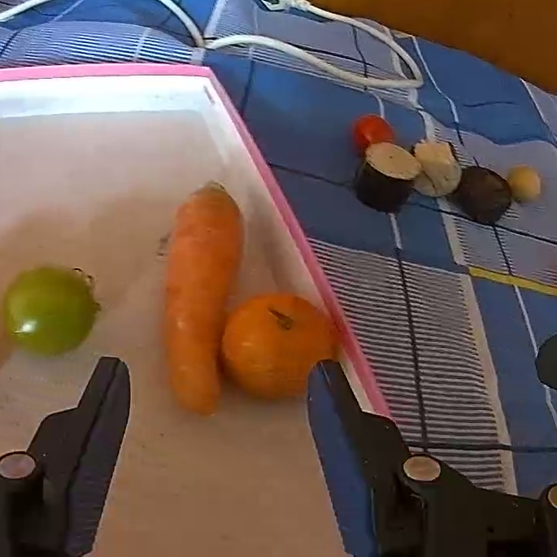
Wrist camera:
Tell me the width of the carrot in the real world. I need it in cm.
2.3 cm
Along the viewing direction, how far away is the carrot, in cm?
19.0 cm
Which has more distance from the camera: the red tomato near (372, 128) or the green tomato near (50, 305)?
the red tomato
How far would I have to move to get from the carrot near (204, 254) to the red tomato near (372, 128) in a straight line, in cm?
16.3 cm
